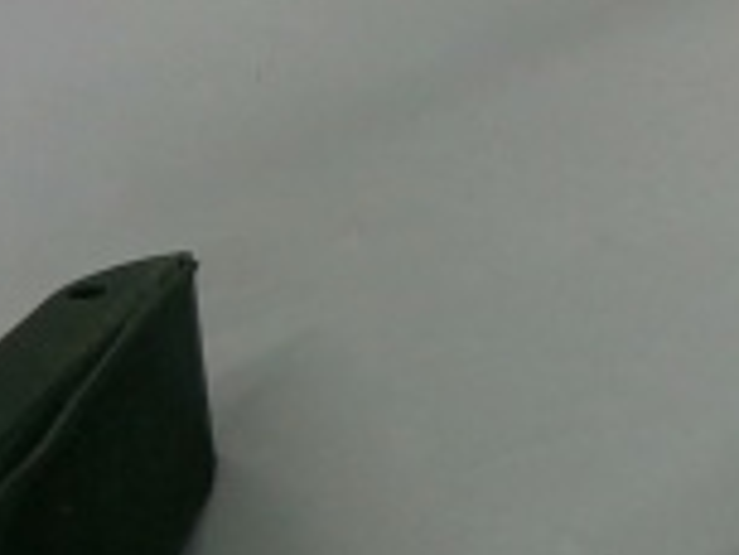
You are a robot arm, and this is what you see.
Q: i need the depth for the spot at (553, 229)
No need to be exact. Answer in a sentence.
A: I'd estimate 11 cm.
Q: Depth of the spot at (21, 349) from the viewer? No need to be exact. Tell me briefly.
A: Somewhere near 8 cm.
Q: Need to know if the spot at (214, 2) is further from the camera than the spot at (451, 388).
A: yes
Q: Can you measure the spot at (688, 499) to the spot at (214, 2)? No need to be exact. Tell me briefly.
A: Around 8 cm, point to point.
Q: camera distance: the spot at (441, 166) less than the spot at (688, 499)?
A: no
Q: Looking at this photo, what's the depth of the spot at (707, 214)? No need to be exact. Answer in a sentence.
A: It's 11 cm away.
